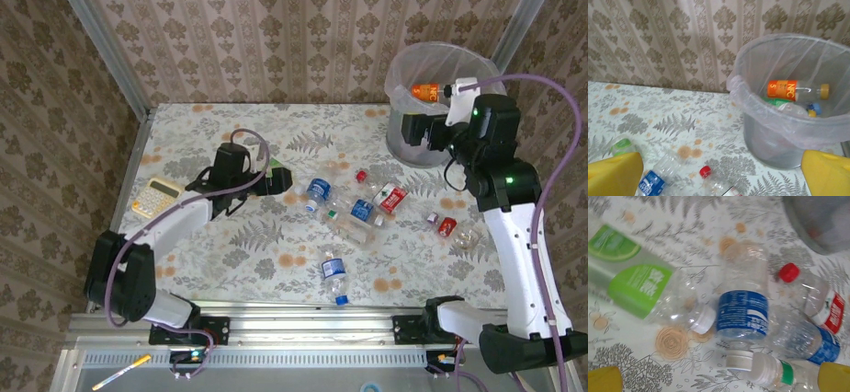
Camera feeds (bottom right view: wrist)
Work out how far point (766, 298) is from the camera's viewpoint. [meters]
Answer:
Point (766, 298) sits about 0.241 m away.
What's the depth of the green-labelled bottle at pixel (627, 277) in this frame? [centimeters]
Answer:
Approximately 16.5 cm.
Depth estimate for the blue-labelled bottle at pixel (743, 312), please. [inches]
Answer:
Somewhere near 8.6 in.
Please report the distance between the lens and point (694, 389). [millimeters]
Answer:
That's 222 mm.
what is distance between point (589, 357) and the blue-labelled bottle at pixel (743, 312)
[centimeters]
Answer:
Estimated: 16.1 cm.
